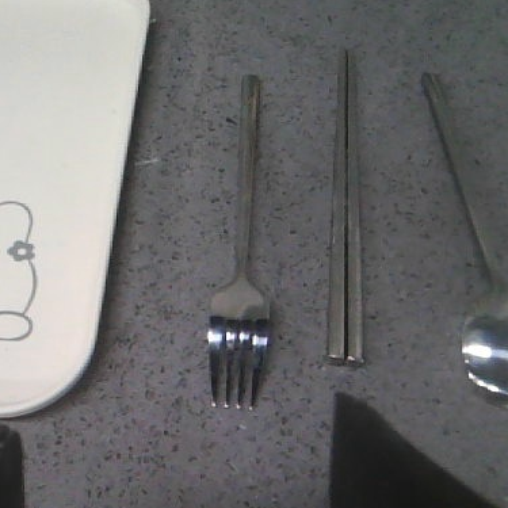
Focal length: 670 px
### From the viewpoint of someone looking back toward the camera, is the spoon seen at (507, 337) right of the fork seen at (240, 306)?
no

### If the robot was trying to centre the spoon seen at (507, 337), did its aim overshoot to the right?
no

